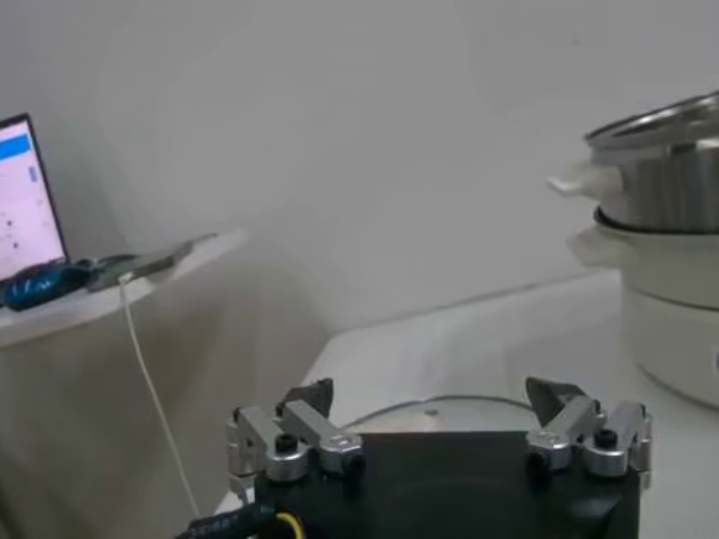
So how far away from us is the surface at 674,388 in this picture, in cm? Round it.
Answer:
37 centimetres.
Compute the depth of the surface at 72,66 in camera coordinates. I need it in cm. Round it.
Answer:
78 centimetres.
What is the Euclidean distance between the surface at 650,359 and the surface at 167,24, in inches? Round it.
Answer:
30 inches.
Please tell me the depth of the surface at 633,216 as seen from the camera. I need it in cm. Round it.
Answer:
35 centimetres.
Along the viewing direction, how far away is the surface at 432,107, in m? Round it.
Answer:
0.68 metres.
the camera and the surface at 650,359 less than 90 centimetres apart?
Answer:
Yes.
